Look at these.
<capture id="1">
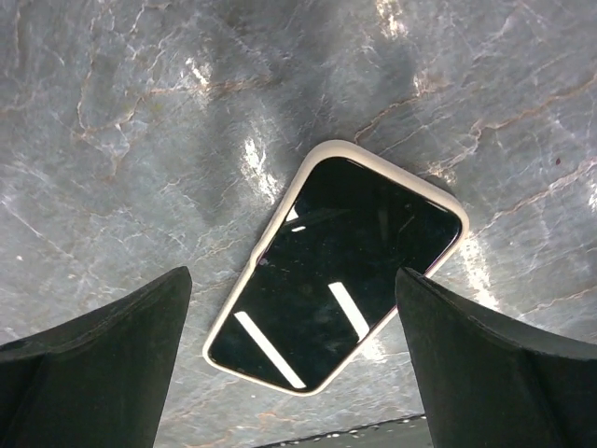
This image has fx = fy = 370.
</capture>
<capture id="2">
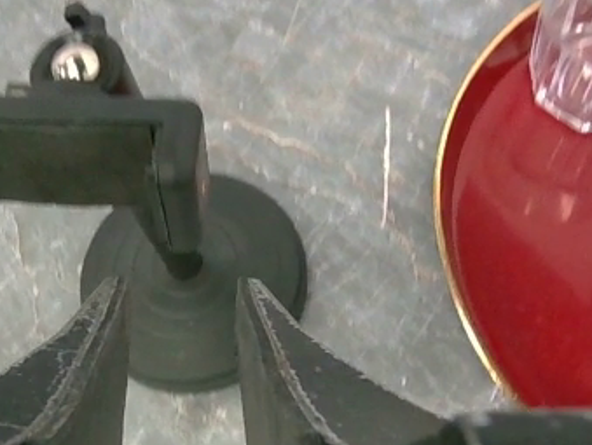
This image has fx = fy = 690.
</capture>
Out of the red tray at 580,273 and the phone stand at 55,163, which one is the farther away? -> red tray
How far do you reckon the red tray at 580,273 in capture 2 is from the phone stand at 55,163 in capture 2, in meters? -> 0.251
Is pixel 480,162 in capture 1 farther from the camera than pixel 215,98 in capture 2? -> no
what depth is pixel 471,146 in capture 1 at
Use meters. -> 0.143
